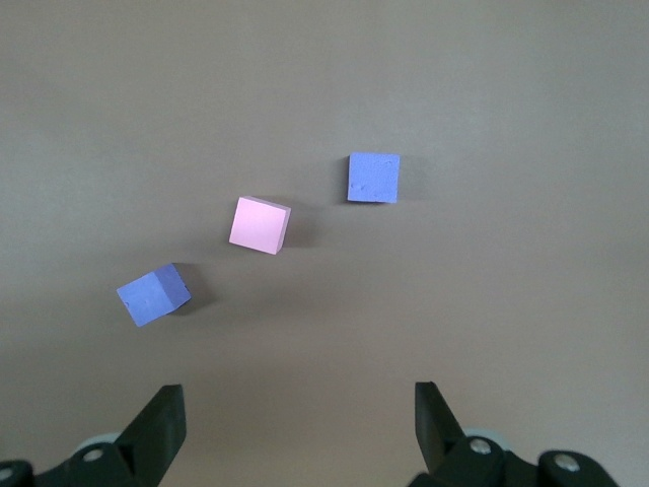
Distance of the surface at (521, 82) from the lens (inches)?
I'd estimate 20.3 inches.
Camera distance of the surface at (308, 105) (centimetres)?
Estimated at 52.8 centimetres.
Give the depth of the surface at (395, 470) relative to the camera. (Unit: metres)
0.607 metres, roughly.
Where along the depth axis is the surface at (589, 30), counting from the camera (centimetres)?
About 50.2 centimetres from the camera.
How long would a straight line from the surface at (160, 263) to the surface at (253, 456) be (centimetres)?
It comes to 33.2 centimetres.
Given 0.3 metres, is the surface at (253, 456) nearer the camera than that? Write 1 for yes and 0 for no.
0
